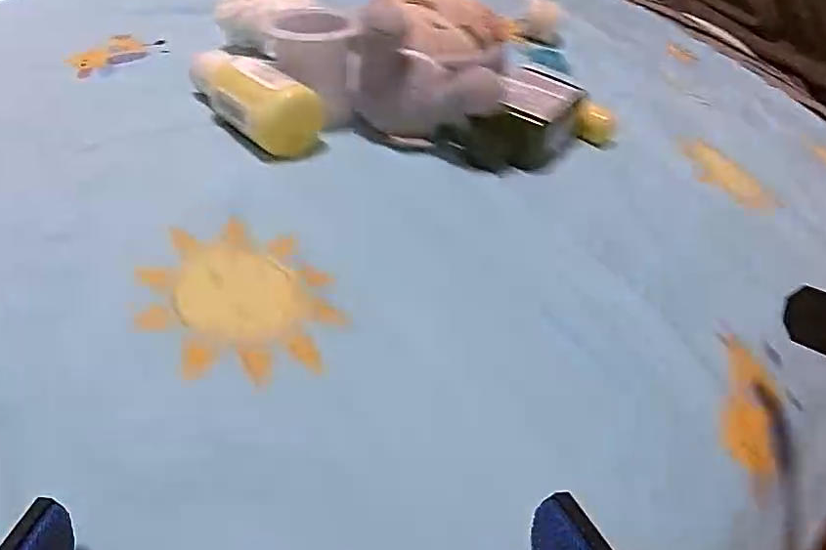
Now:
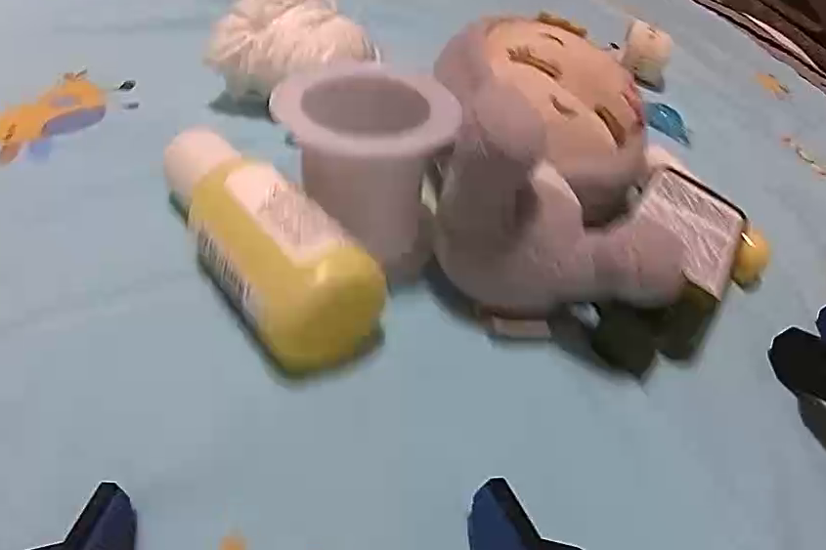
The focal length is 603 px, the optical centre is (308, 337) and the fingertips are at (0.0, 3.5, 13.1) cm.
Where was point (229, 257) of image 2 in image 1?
[230, 95]
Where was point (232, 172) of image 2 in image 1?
[233, 61]
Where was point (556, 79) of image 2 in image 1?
[434, 10]
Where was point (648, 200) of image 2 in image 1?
[502, 80]
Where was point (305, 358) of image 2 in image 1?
[278, 152]
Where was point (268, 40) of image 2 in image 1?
[256, 4]
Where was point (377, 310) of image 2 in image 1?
[321, 126]
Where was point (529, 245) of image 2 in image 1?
[409, 88]
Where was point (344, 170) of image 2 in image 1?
[296, 53]
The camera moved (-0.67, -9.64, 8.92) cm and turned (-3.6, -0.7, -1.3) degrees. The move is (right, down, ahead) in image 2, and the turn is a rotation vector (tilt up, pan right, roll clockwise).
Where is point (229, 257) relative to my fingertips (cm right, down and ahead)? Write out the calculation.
In image 1: (230, 95)
Lens distortion: too large to triangulate
Depth ≈ 14.2 cm
Right of the camera = (x − centre x) × depth ÷ focal length = (229 − 308) × 14.2 ÷ 603 = -1.9 cm
Down from the camera = (y − centre y) × depth ÷ focal length = (257 − 337) × 14.2 ÷ 603 = -1.9 cm
From the fingertips = (right, down, depth) − fingertips = (-1.9, -1.9, 14.2) − (0.0, 3.5, 13.1) = (-1.9, -5.4, 1.1) cm
If I closed now, would that point be between the fingertips? no
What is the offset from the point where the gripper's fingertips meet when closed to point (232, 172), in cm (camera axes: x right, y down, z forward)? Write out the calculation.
In image 1: (233, 61)
Lens distortion: too large to triangulate
Depth ≈ 15.3 cm
Right of the camera = (x − centre x) × depth ÷ focal length = (232 − 308) × 15.3 ÷ 603 = -1.9 cm
Down from the camera = (y − centre y) × depth ÷ focal length = (172 − 337) × 15.3 ÷ 603 = -4.2 cm
From the fingertips = (right, down, depth) − fingertips = (-1.9, -4.2, 15.3) − (0.0, 3.5, 13.1) = (-1.9, -7.7, 2.2) cm
If I closed now, would that point be between the fingertips? no
